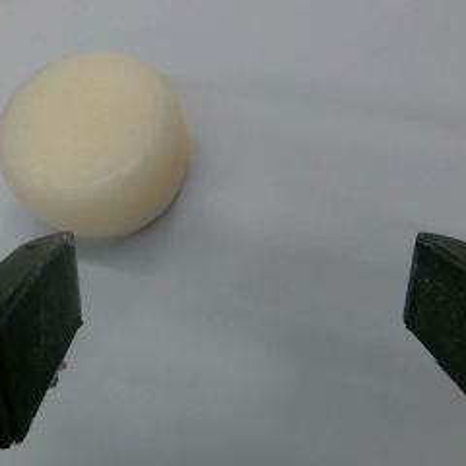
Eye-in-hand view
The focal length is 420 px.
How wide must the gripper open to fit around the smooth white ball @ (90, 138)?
Around 67 mm
